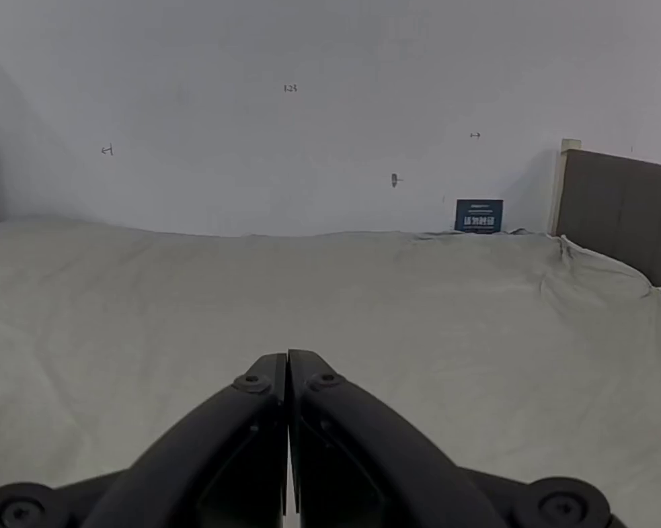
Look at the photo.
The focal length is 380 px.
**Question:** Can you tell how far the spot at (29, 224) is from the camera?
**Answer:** Looks like 42 inches.

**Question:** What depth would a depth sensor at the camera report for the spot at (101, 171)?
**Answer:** 46 inches from the camera.

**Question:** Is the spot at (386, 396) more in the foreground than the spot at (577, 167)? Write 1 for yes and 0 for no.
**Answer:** 1

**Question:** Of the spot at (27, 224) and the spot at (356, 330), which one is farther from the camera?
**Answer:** The farther one is the spot at (27, 224).

